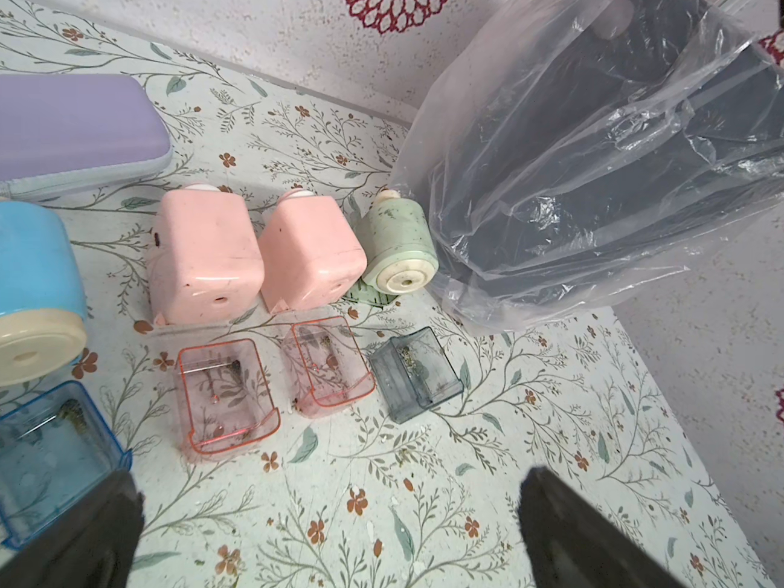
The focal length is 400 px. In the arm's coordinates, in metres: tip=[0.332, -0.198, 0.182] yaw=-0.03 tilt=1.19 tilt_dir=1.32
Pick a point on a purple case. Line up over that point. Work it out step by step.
Purple case: at (2, 132)
Spot straight below the gripper: (186, 552)
Gap right in the picture ≈ -0.158 m
Gap up in the picture ≈ 0.185 m
Picture right, in the arm's axes = (cos(yaw), sin(yaw)) = (cos(-0.03), sin(-0.03)) = (1.000, -0.030)
Picture up, in the arm's axes = (-sin(yaw), cos(yaw)) = (0.030, 1.000)
Move = gap right * picture right + gap up * picture up = -0.158 * (1.000, -0.030) + 0.185 * (0.030, 1.000) = (-0.152, 0.190) m
Target = tip + move = (0.332, -0.198) + (-0.152, 0.190) = (0.180, -0.008) m
Distance to move = sqrt((-0.152)^2 + 0.190^2) = 0.243 m
Lined up before the move (within 0.02 m)? 0.243 >= 0.02, so no
